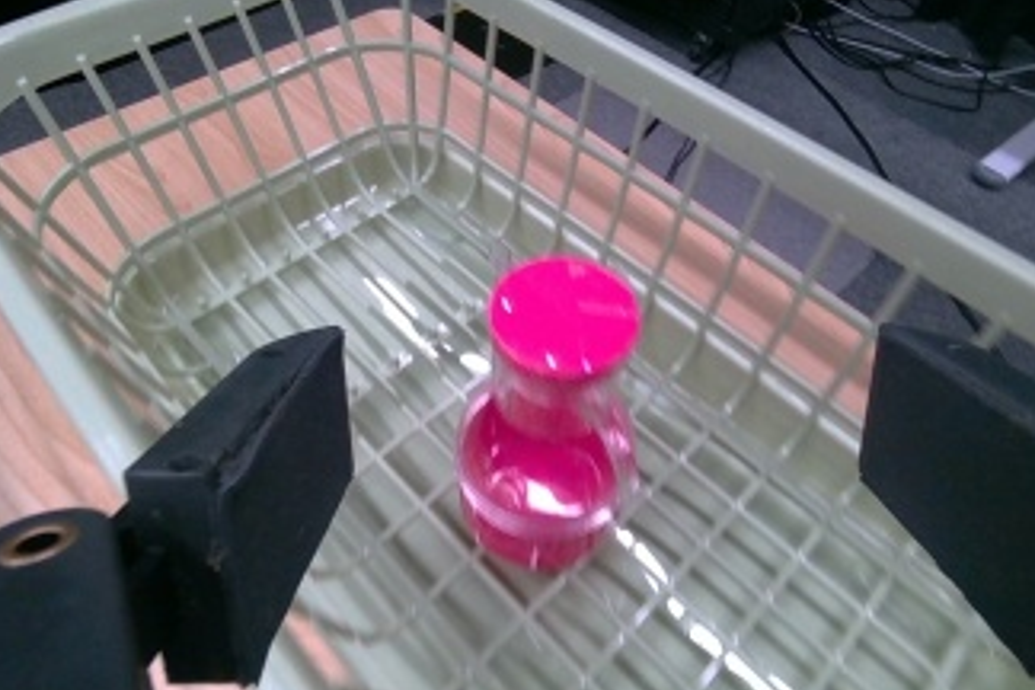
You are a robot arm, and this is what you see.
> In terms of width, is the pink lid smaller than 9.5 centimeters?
Yes.
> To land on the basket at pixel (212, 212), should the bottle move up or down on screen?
up
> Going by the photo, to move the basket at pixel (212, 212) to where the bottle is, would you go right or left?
right
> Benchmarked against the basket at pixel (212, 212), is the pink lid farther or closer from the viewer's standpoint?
closer
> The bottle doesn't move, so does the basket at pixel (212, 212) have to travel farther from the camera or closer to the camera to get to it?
closer
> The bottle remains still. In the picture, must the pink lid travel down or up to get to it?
down
